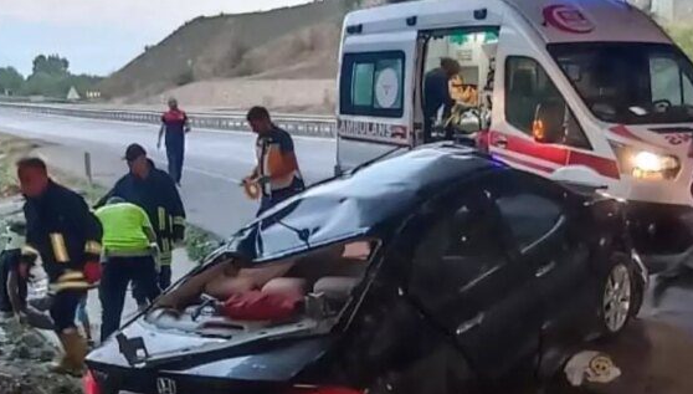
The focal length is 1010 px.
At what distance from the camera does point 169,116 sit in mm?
17316

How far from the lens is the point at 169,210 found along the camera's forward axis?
268 inches

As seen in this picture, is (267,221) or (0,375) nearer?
(267,221)

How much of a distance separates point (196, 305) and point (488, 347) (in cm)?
130

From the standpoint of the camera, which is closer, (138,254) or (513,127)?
(138,254)

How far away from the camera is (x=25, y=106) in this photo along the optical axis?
44416 millimetres

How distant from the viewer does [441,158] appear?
5069 millimetres

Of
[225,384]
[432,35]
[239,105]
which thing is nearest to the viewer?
[225,384]

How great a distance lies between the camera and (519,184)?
16.7 ft

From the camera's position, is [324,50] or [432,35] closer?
[432,35]

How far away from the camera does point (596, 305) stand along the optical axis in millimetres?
5672

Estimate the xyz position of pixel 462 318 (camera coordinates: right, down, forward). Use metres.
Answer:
(0.48, 0.50, 4.19)

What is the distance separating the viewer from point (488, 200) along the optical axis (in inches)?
186

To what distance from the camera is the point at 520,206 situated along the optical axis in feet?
16.5

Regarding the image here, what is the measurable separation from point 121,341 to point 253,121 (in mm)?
4212

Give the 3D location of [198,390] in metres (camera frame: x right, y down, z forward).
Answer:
(-0.54, 0.70, 3.66)

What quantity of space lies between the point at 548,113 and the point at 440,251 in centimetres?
443

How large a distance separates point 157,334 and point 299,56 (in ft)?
117

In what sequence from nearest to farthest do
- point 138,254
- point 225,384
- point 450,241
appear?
point 225,384
point 450,241
point 138,254

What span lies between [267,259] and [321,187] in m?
0.65

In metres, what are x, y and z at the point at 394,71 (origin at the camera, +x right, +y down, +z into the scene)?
(0.50, -1.31, 10.52)

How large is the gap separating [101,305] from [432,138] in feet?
15.2

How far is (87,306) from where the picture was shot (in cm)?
842
